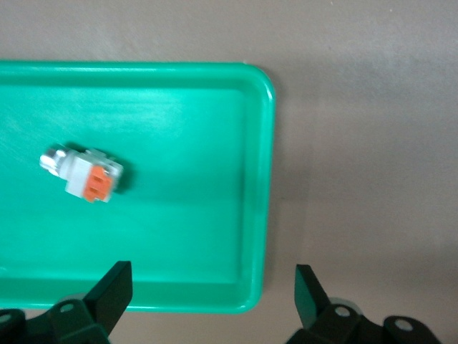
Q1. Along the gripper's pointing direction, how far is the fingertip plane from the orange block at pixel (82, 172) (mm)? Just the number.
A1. 78

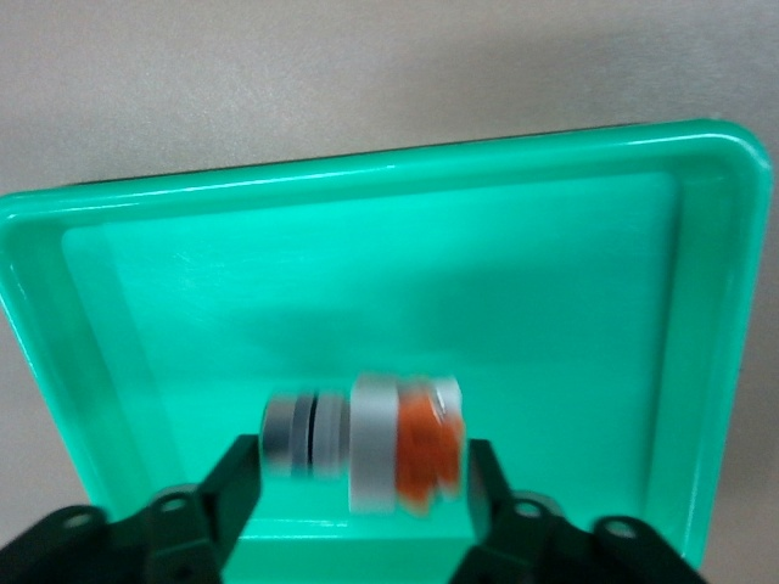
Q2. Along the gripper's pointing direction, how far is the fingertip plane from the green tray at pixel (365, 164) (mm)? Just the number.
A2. 29

